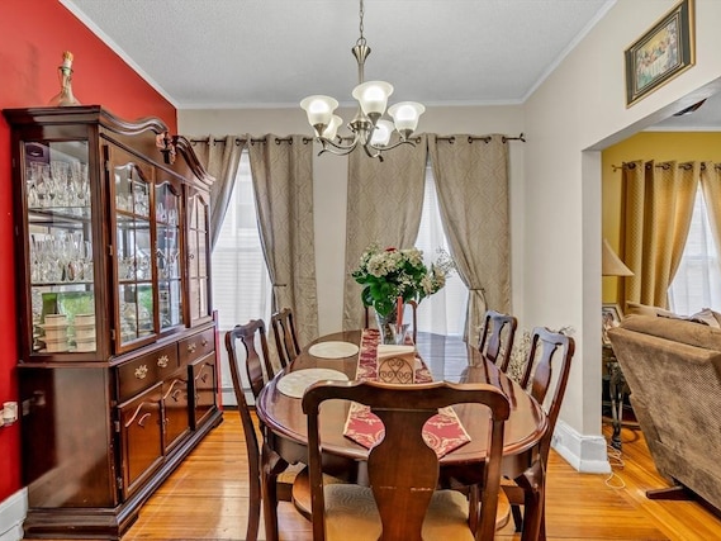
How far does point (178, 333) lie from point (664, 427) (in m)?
2.96

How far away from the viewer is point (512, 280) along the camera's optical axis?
3.71 meters

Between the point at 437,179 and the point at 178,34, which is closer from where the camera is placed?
the point at 178,34

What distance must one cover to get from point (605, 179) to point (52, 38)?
14.3ft

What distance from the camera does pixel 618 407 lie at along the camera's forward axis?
3.12 m

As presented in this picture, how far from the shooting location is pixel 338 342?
2.57 metres

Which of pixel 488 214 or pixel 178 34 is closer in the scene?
pixel 178 34

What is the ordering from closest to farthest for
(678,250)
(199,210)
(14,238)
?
1. (14,238)
2. (199,210)
3. (678,250)

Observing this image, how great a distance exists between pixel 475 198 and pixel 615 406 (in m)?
1.94

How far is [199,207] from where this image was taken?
3212mm

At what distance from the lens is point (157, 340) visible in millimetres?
2392

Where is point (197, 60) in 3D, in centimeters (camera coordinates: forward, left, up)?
(288, 118, 152)

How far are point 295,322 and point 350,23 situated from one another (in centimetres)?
232

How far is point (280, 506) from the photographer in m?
2.24

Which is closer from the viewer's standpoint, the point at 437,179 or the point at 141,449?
the point at 141,449

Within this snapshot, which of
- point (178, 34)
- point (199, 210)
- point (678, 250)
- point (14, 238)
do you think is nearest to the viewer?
point (14, 238)

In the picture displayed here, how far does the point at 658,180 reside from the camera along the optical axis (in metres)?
3.85

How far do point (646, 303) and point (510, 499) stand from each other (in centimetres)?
306

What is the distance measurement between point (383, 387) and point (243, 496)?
189cm

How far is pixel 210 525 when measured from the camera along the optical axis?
6.72ft

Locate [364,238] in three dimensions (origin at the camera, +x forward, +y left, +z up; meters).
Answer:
(3.65, -0.03, 0.29)

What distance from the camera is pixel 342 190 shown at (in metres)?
3.71

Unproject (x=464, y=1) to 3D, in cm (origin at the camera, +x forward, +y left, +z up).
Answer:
(232, -59, 152)
